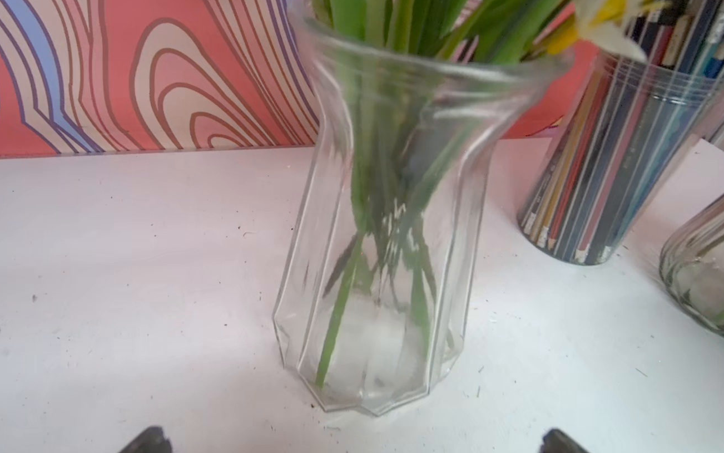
How much distance separates the camera from the surface at column 493, row 428? Roughly is fine. Answer: Approx. 213 mm.
Which of the surface at column 252, row 111 and the surface at column 244, row 183 is the camera farther from? Answer: The surface at column 252, row 111.
Tell me if the surface at column 246, row 433 is farther away than the surface at column 58, row 321. Answer: Nope.
How long would a straight line from the surface at column 104, row 73 to the surface at column 493, row 428 be? Roughly is fine. Answer: Approx. 423 mm.
what is distance of the surface at column 104, row 73 to the camera
Roughly is fine. Answer: Approx. 347 mm.
Please tell me the depth of the surface at column 666, row 274 as seen from the camera. Roughly is fine. Answer: Approx. 315 mm.
